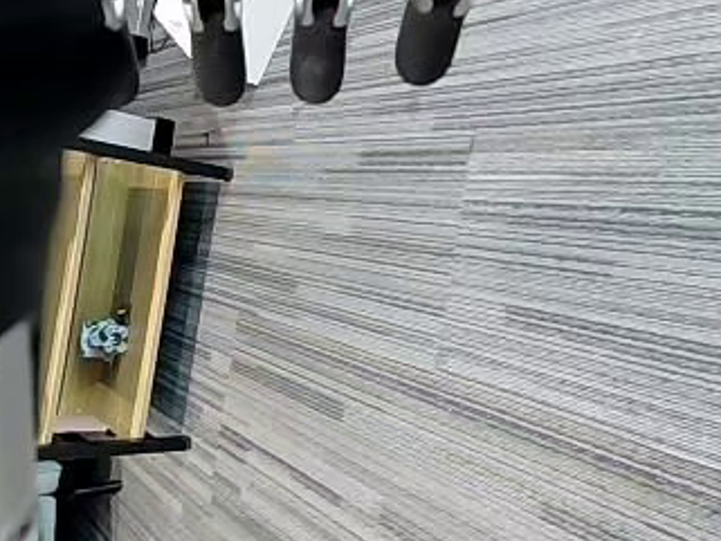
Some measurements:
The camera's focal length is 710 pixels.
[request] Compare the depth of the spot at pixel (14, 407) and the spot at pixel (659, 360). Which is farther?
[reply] the spot at pixel (659, 360)
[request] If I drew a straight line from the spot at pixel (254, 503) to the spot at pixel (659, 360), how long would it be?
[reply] 653 mm
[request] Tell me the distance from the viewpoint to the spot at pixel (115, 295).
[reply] 1338 mm
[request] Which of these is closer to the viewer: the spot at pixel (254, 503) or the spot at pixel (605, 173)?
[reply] the spot at pixel (605, 173)
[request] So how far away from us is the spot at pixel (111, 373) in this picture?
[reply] 1334 mm
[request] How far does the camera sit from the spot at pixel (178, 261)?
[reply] 1400 mm
